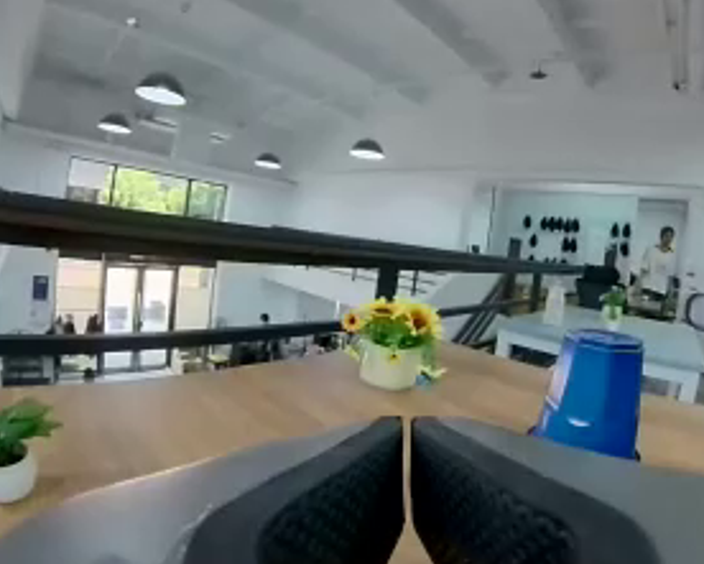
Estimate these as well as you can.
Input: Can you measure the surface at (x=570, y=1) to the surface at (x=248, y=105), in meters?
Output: 5.243 m
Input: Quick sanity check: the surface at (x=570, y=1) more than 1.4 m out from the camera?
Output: yes
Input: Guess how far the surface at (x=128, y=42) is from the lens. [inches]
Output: 172.3 in
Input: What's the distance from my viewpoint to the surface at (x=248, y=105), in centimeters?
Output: 625.3 cm
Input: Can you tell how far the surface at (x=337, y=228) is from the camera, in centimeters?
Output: 664.2 cm
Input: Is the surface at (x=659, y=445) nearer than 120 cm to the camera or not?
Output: yes
